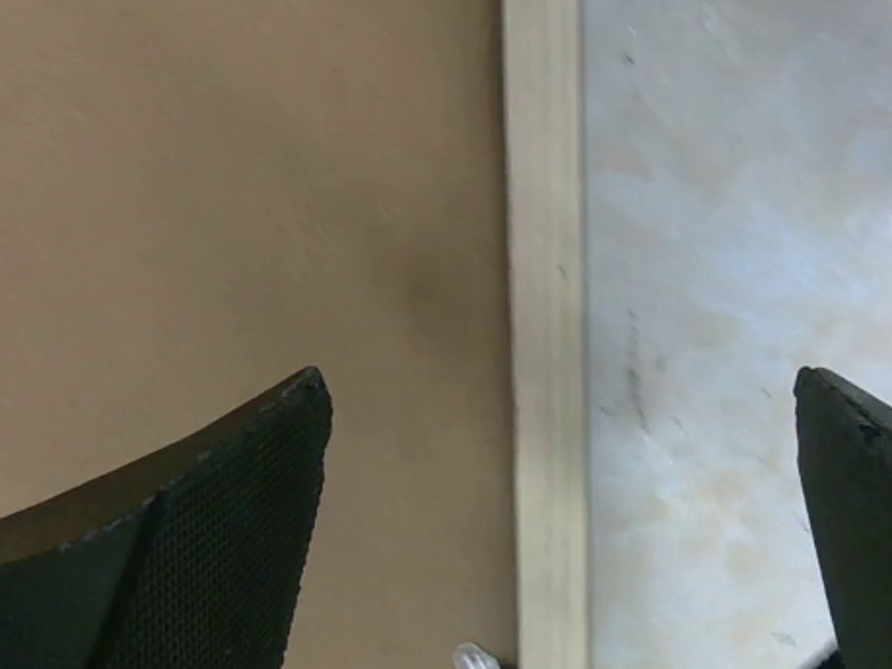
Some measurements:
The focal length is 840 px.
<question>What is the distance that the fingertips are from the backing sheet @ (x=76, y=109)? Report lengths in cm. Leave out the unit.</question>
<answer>14.1</answer>
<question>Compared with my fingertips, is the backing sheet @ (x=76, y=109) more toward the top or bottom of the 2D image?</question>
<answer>top</answer>
